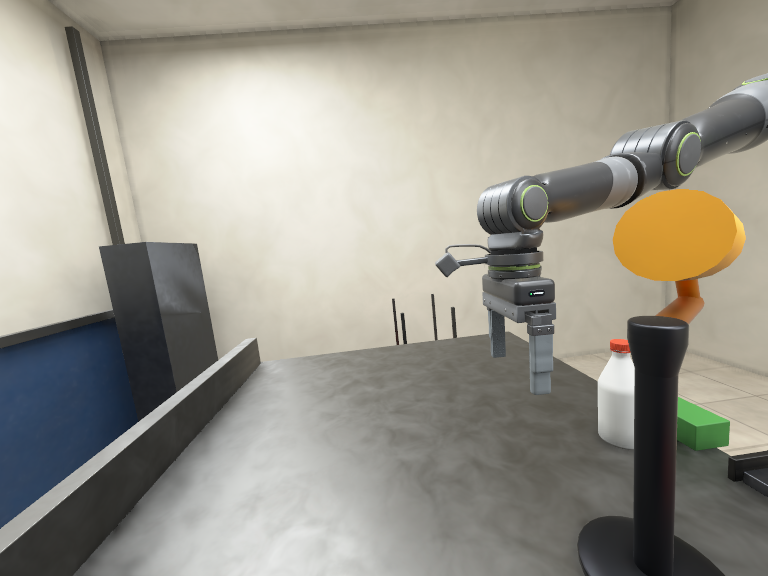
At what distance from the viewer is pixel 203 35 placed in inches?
92.94

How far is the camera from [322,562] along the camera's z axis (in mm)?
379

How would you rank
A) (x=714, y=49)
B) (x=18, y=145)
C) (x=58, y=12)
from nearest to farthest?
1. (x=18, y=145)
2. (x=58, y=12)
3. (x=714, y=49)

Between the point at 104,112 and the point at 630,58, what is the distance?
4.287 metres

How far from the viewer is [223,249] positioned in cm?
257.3

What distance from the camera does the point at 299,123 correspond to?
2490 millimetres

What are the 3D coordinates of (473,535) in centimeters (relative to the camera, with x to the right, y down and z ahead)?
(11.6, 32.0, 39.3)

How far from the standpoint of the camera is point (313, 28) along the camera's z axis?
2.409 meters

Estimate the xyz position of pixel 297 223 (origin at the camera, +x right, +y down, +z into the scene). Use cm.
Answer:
(-73.7, -55.0, 258.9)

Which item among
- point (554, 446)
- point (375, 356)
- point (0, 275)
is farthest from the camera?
point (0, 275)

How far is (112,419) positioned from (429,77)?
11.224 ft

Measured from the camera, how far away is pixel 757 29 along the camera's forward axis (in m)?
2.071

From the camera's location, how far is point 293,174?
8.323ft

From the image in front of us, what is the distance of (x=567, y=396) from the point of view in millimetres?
694

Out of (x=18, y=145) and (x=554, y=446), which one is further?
(x=18, y=145)

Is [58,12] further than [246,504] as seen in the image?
Yes

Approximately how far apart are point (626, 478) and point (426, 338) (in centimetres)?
235.1

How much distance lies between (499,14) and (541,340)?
10.570 ft

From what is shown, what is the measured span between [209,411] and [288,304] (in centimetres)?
196.8

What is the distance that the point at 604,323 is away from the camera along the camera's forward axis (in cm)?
290.8

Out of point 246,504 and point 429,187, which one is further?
point 429,187

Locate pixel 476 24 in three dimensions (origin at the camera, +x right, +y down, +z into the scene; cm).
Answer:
(75.9, -216.1, 249.1)

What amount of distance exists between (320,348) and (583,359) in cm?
244.5
